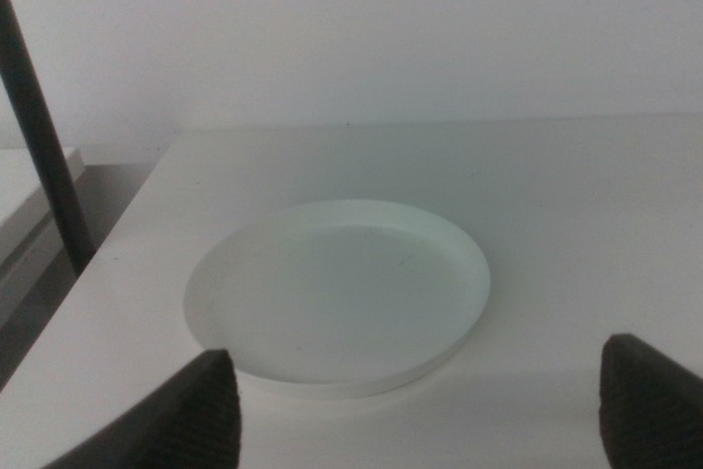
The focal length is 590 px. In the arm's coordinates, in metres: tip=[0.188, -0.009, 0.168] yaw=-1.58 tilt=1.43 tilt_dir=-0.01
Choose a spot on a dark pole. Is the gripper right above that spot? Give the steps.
Dark pole: pixel (5, 41)
Spot straight below the gripper: below the image
Error right in the image ≈ -0.258 m
Error up in the image ≈ 0.311 m
Image right, in the arm's axes = (cos(yaw), sin(yaw)) = (cos(-1.58), sin(-1.58)) = (-0.009, -1.000)
Image up, in the arm's axes = (-sin(yaw), cos(yaw)) = (1.000, -0.009)
Move = error right · image right + error up · image up = -0.258 · (-0.009, -1.000) + 0.311 · (1.000, -0.009) = (0.313, 0.255) m
New position = tip + move = (0.188, -0.009) + (0.313, 0.255) = (0.501, 0.246) m
Length of the move = √(0.313² + 0.255²) = 0.404 m
Lined up (within 0.02 m)? 0.404 ≥ 0.02, so no
